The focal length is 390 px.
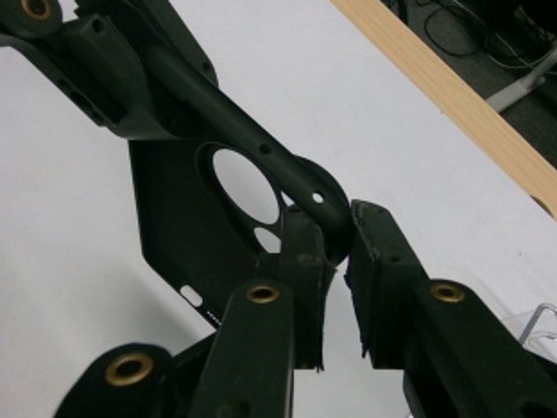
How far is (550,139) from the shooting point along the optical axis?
1420 millimetres

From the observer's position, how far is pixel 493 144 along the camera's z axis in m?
0.432

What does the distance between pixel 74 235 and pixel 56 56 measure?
207 millimetres

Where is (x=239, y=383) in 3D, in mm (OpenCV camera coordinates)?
(-5, 22, 50)

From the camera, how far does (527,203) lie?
37.2 cm

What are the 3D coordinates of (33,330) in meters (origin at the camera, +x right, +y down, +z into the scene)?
(-0.147, 0.073, 0.241)

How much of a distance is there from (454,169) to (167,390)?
37.4 centimetres

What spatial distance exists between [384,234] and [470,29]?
1891 mm

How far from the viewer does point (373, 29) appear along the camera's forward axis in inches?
18.55

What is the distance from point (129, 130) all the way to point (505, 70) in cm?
181.3

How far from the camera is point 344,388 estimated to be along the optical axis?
26.2cm

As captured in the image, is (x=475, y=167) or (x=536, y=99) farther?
(x=536, y=99)

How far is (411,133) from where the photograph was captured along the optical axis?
0.382 meters

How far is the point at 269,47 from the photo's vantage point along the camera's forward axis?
39.1 cm

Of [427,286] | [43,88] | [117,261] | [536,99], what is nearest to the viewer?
[427,286]

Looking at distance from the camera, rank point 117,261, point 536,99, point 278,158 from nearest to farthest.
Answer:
point 278,158
point 117,261
point 536,99

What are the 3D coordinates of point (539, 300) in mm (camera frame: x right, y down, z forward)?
(230, 80, 327)

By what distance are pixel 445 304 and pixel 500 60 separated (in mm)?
1853

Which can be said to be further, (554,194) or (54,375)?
(554,194)

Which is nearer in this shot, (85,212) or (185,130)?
(185,130)

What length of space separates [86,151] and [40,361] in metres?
0.147

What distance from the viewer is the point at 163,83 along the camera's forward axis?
0.101m

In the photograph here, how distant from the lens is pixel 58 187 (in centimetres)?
28.2
